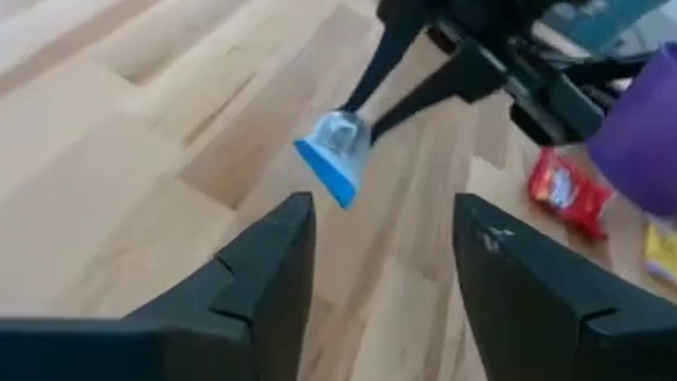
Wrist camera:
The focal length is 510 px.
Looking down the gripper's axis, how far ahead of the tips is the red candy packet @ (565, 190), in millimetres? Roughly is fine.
285 millimetres

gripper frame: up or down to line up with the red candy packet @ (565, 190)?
down

